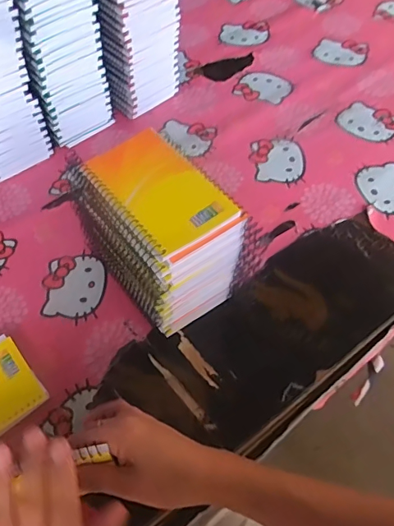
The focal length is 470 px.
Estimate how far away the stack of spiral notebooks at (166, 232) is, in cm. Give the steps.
Edges: (104, 151), (220, 304)
Physical size ≈ 18.9 cm
Size in the image = √((220 - 104)² + (304 - 151)²) = 192 px
Depth = focal length · physical size / size in the image = 470 · 18.9 / 192 = 46.3 cm
